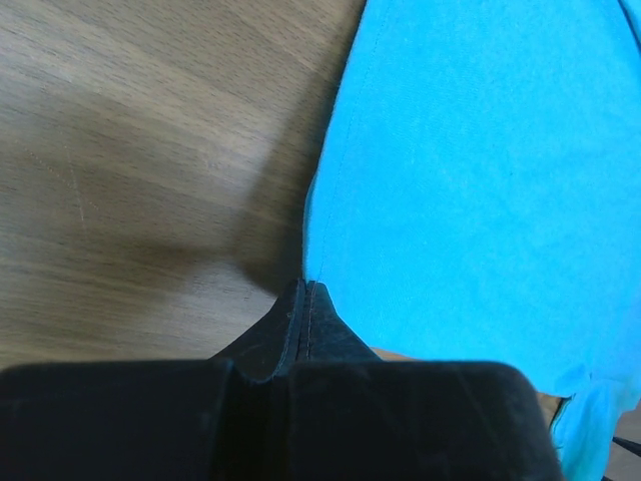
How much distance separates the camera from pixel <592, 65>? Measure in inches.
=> 10.6 in
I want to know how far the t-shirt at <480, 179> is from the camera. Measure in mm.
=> 236 mm
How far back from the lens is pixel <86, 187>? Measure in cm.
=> 13.3 cm
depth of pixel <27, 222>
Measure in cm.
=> 12.7 cm
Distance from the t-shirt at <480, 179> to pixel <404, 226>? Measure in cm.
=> 6.4 cm
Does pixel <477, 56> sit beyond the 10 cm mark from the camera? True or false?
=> true
